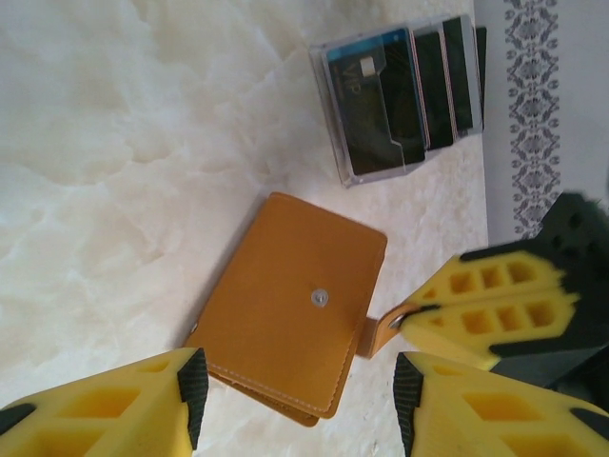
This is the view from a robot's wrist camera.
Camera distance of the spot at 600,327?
0.133 m
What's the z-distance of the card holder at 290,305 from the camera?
0.192 m
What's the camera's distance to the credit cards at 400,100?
0.264 m
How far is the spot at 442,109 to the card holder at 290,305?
0.197 m
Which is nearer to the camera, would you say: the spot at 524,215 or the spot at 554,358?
the spot at 554,358
